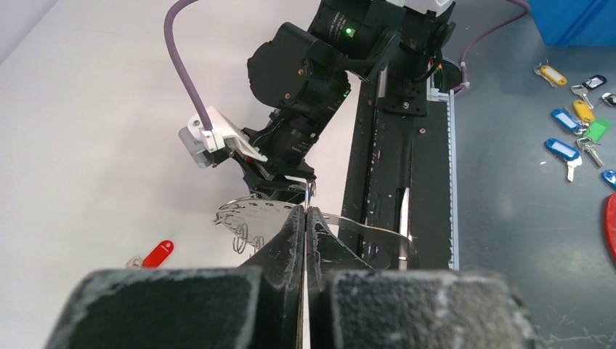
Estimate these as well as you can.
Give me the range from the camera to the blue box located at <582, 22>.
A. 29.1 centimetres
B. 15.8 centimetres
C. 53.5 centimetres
C
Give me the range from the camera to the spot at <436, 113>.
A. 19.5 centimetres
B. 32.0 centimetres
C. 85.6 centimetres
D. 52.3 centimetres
D
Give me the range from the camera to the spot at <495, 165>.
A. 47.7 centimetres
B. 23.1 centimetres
A
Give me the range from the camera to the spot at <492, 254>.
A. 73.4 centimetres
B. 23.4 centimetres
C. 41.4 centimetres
C
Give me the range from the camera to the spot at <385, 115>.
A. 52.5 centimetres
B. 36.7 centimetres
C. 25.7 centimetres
A
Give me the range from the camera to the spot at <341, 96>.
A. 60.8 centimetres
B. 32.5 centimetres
B
